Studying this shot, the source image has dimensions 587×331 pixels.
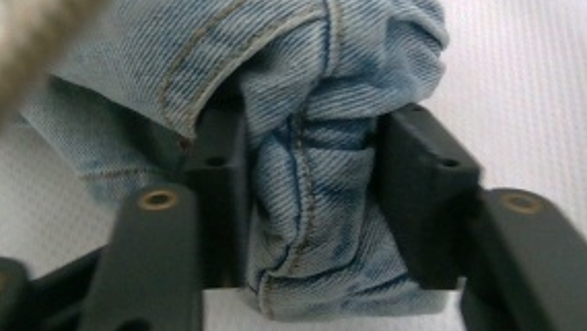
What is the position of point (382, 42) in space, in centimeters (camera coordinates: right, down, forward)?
(2.0, -2.8, 9.9)

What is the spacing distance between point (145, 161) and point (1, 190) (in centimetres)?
8.6

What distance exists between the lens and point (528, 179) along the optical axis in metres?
0.186

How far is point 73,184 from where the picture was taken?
182mm

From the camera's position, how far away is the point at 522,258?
0.063m

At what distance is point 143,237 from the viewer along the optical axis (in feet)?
0.221

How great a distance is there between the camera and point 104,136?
0.136 metres

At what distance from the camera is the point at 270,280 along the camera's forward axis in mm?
109

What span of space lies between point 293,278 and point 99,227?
100 millimetres

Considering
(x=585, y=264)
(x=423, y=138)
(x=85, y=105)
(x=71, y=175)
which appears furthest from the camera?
(x=71, y=175)

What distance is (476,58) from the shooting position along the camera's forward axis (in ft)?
0.707

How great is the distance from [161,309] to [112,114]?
0.329ft

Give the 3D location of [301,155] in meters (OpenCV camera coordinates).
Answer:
(0.002, -0.002, 0.100)

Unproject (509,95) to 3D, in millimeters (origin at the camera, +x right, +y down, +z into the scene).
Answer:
(99, -32, 205)

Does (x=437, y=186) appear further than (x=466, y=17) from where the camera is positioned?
No

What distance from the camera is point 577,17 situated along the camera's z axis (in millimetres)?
218

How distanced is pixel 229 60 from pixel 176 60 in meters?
0.012

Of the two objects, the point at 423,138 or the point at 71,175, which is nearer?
the point at 423,138

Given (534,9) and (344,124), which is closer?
(344,124)

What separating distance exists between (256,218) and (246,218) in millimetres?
13

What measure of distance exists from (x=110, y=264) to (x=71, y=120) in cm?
8.9

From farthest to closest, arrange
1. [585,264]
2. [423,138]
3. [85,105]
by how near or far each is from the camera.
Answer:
[85,105], [423,138], [585,264]

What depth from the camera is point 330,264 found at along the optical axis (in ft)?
0.351
